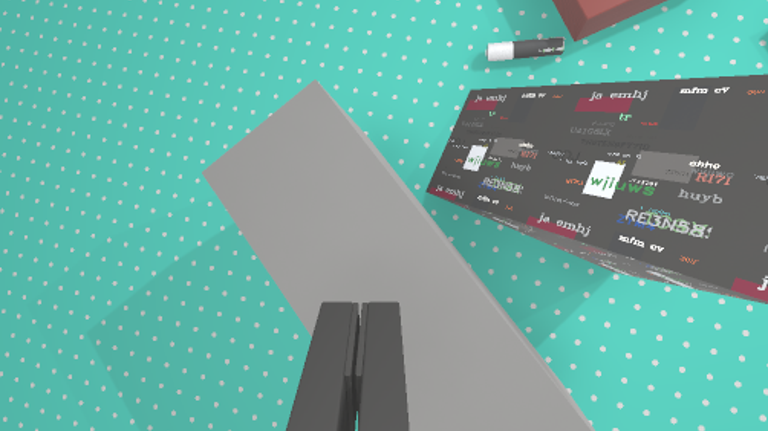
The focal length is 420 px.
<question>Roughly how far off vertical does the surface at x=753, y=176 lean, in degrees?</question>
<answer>42</answer>
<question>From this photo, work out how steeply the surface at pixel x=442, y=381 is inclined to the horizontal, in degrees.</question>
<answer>0</answer>
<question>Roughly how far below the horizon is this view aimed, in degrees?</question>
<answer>79</answer>
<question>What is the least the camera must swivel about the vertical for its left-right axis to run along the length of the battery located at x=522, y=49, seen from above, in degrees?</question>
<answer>1</answer>
